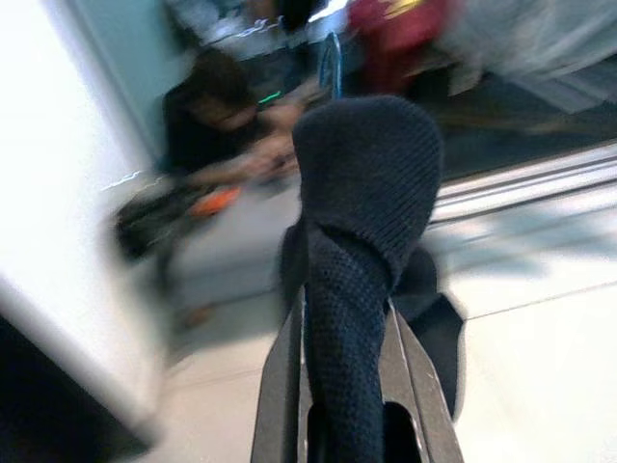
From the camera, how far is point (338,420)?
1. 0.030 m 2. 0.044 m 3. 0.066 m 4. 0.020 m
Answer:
3
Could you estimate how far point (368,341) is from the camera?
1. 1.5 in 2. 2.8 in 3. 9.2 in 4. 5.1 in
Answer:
2
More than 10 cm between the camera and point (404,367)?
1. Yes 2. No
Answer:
2
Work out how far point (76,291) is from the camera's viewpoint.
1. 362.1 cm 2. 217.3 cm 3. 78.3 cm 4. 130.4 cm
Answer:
3
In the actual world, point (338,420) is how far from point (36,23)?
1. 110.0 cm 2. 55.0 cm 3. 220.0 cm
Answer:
1
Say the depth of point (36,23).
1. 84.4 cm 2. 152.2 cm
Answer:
1
